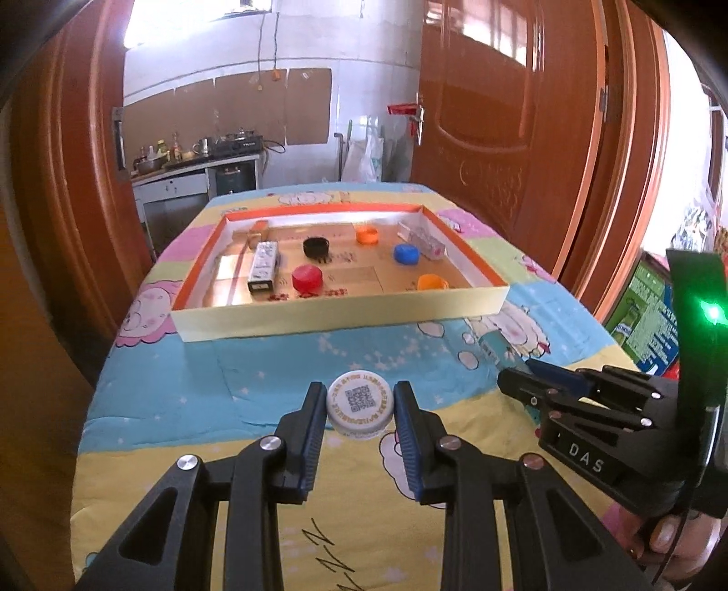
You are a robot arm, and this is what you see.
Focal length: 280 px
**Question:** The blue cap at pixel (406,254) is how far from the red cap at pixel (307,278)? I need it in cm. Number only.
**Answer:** 11.9

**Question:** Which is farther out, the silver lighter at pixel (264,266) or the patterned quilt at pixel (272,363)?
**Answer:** silver lighter

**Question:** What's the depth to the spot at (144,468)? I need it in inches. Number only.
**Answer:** 4.5

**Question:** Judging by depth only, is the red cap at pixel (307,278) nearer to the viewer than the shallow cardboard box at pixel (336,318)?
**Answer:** No.

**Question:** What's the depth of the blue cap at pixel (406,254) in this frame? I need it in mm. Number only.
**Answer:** 308

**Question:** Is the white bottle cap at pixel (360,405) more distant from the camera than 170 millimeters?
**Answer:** No.

